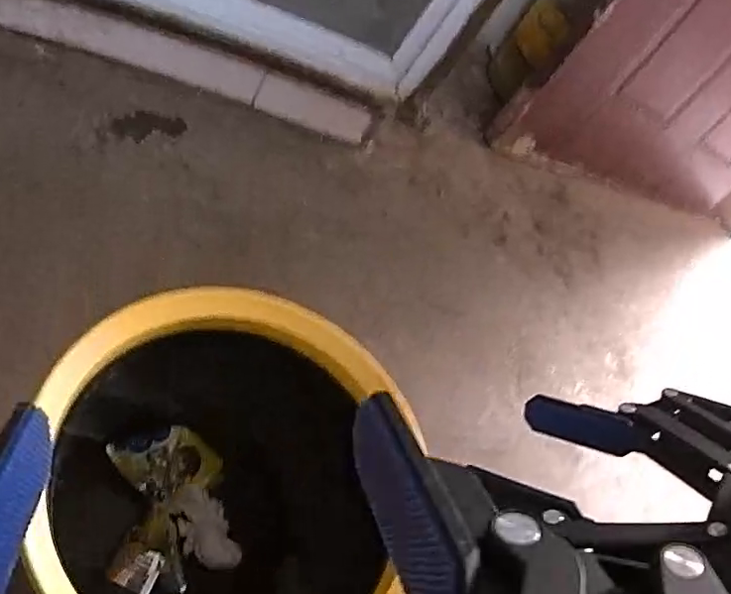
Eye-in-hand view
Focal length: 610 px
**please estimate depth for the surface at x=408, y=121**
89.0 cm.

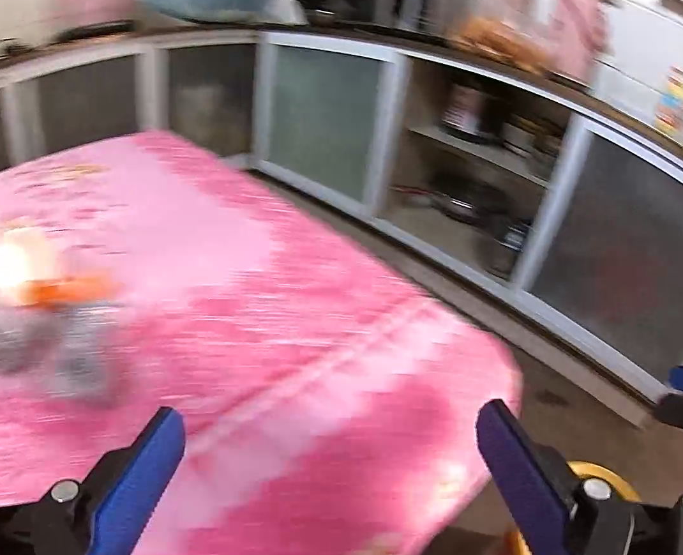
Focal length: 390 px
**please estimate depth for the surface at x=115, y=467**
7.1 cm.

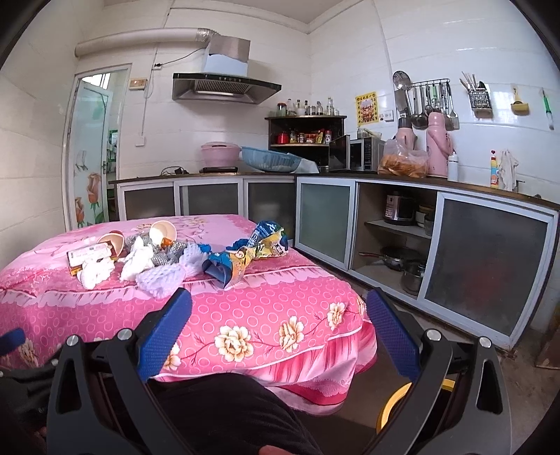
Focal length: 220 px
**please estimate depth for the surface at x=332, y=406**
35.0 cm.

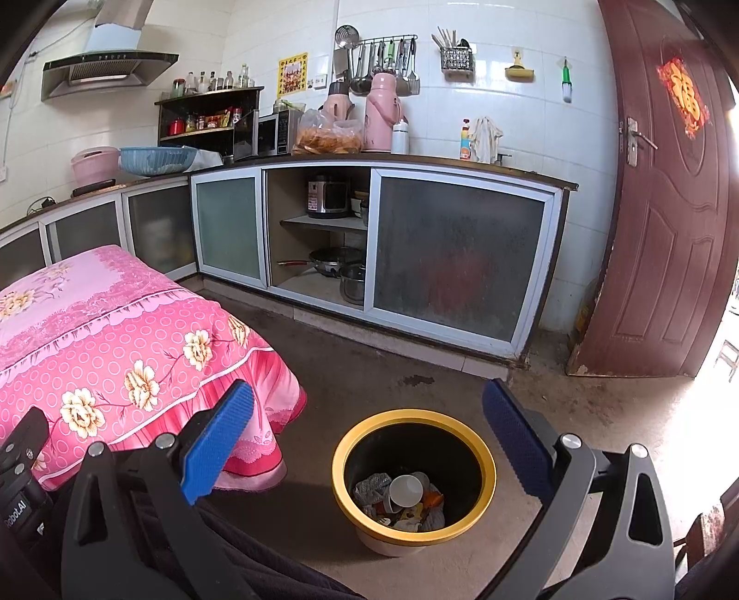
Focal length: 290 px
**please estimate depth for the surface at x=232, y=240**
131.1 cm.

